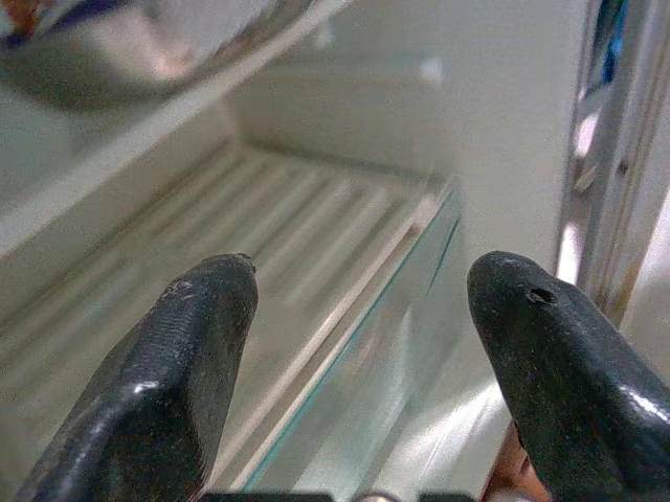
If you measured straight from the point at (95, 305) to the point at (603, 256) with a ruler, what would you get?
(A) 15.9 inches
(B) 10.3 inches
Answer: (A) 15.9 inches
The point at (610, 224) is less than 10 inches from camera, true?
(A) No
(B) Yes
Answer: (A) No
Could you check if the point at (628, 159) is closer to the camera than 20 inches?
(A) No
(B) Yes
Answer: (B) Yes
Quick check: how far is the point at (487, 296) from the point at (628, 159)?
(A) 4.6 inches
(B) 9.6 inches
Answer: (B) 9.6 inches
